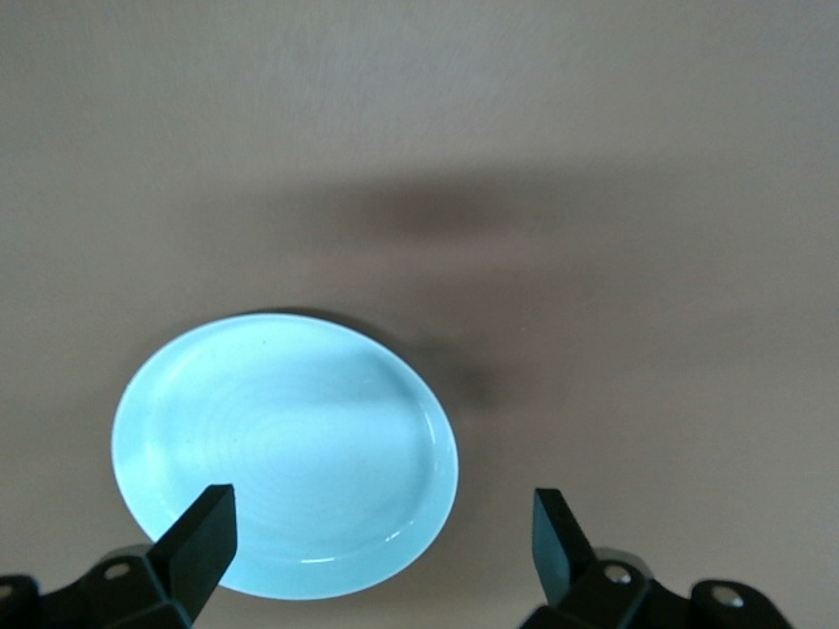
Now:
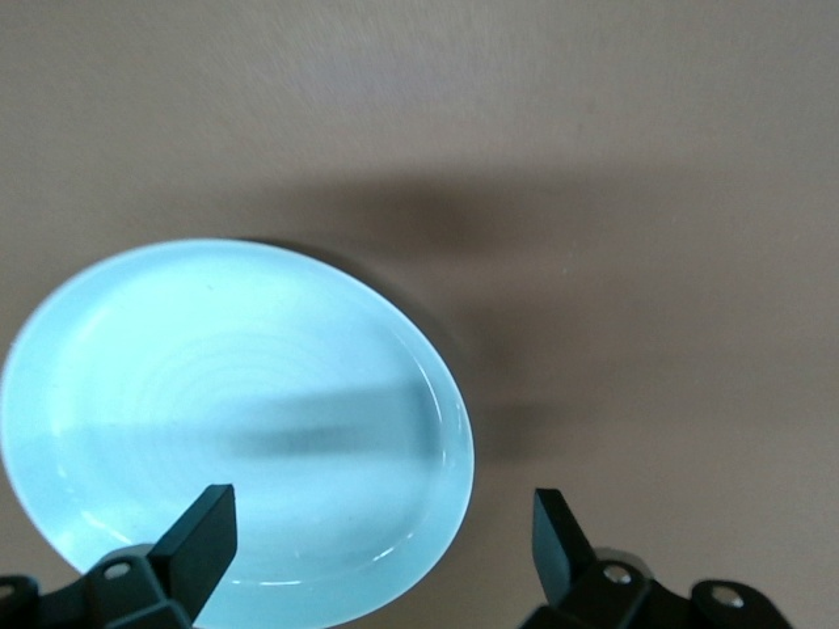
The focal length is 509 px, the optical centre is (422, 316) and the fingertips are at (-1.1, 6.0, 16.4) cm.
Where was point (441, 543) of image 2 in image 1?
[435, 527]
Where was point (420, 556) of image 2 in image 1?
[420, 537]
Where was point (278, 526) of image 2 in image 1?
[310, 516]
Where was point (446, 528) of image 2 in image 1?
[438, 517]
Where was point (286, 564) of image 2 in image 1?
[318, 545]
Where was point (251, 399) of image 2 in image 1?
[288, 420]
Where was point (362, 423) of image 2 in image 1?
[373, 437]
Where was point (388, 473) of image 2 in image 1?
[393, 474]
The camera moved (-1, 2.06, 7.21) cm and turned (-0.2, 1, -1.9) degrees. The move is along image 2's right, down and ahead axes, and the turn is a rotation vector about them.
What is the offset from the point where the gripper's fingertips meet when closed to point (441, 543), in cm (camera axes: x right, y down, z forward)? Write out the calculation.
In image 1: (435, 527)
Lens distortion: small
With the camera's turn undone = (435, 527) rotated by (0.2, -1, 1.9) degrees = (419, 525)
Shift in x = 419 − 441 = -22 px
Pixels from centre = 419 − 422 = -3 px
Depth = (focal length × move right − pixels from centre × move ahead) / shift = (509 × (-1) − (-3) × 7.21) / (-22) = (-509 − (-21.63)) / (-22) = -487.37 / (-22) = 22.2 cm
Right of the camera = (x − centre x) × depth / focal length = (441 − 422) × 22.2 / 509 = 0.8 cm
Down from the camera = (y − centre y) × depth / focal length = (543 − 316) × 22.2 / 509 = 9.9 cm
Offset = (right, down, depth) − fingertips = (0.8, 9.9, 22.2) − (-1.1, 6.0, 16.4) = (1.9, 3.9, 5.8) cm
Would closing now pinch that exact spot? no
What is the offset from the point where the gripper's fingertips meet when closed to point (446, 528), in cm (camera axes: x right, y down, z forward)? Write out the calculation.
In image 1: (438, 517)
Lens distortion: small
With the camera's turn undone = (438, 517) rotated by (0.2, -1, 1.9) degrees = (422, 515)
Shift in x = 422 − 446 = -24 px
Pixels from centre = 422 − 422 = 0 px
Depth = (focal length × move right − pixels from centre × move ahead) / shift = (509 × (-1) − 0 × 7.21) / (-24) = (-509 − 0) / (-24) = -509 / (-24) = 21.2 cm
Right of the camera = (x − centre x) × depth / focal length = (446 − 422) × 21.2 / 509 = 1.0 cm
Down from the camera = (y − centre y) × depth / focal length = (528 − 316) × 21.2 / 509 = 8.8 cm
Offset = (right, down, depth) − fingertips = (1.0, 8.8, 21.2) − (-1.1, 6.0, 16.4) = (2.1, 2.8, 4.8) cm
Would closing now pinch that exact spot? no
